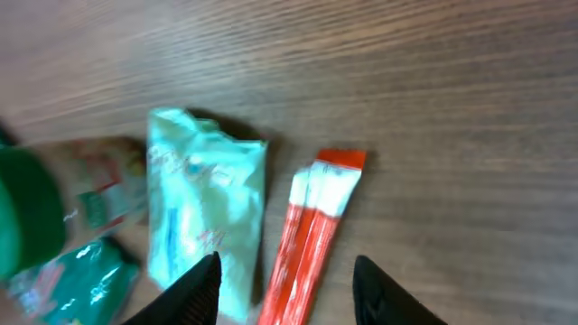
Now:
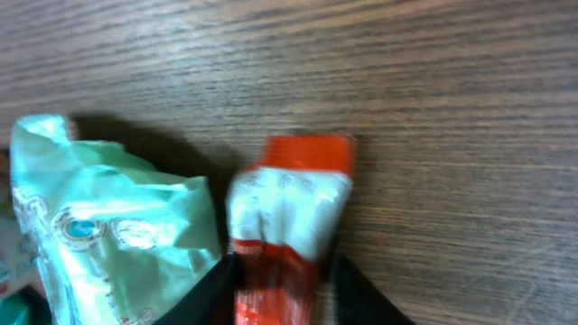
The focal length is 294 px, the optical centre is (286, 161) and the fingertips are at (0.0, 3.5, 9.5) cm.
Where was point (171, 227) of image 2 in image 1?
[244, 171]
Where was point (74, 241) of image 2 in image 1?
[189, 175]
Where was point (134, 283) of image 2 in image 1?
[213, 205]
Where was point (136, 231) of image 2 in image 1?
[222, 174]
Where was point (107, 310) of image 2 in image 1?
[197, 221]
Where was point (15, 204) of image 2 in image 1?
[149, 158]
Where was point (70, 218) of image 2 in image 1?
[188, 162]
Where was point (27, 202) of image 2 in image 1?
[161, 154]
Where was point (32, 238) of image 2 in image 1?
[156, 177]
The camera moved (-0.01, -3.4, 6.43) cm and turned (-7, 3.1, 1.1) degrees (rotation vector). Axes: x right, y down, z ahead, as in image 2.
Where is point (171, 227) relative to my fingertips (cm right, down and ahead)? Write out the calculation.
Match in image 1: (244, 171)
Lens distortion: small
Without the rotation = (244, 171) rotated by (7, -3.1, -1.1) degrees = (227, 136)
Shift in y = 136 - 227 = -91 px
Pixels from centre = 136 - 161 = -25 px
Depth = (focal length * move down - pixels from centre * move ahead) / shift = (294 * (-3.4) - (-25) * 6.43) / (-91) = (-999.6 - (-160.75)) / (-91) = -838.85 / (-91) = 9.2 cm
Right of the camera = (x - centre x) * depth / focal length = (171 - 286) * 9.2 / 294 = -3.6 cm
Down from the camera = (y - centre y) * depth / focal length = (227 - 161) * 9.2 / 294 = 2.1 cm
From the fingertips = (right, down, depth) - fingertips = (-3.6, 2.1, 9.2) - (0.0, 3.5, 9.5) = (-3.6, -1.4, -0.3) cm
Between the fingers? maybe
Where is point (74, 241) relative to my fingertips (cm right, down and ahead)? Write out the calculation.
Match in image 1: (189, 175)
Lens distortion: small
Without the rotation = (189, 175) rotated by (7, -3.1, -1.1) degrees = (171, 141)
Shift in y = 141 - 241 = -100 px
Pixels from centre = 141 - 161 = -20 px
Depth = (focal length * move down - pixels from centre * move ahead) / shift = (294 * (-3.4) - (-20) * 6.43) / (-100) = (-999.6 - (-128.6)) / (-100) = -871 / (-100) = 8.7 cm
Right of the camera = (x - centre x) * depth / focal length = (74 - 286) * 8.7 / 294 = -6.3 cm
Down from the camera = (y - centre y) * depth / focal length = (241 - 161) * 8.7 / 294 = 2.4 cm
From the fingertips = (right, down, depth) - fingertips = (-6.3, 2.4, 8.7) - (0.0, 3.5, 9.5) = (-6.3, -1.1, -0.8) cm
Between the fingers? no
